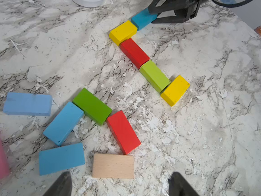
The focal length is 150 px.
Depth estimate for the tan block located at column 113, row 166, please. 21.6 centimetres.
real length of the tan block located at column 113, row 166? 6.0 centimetres.
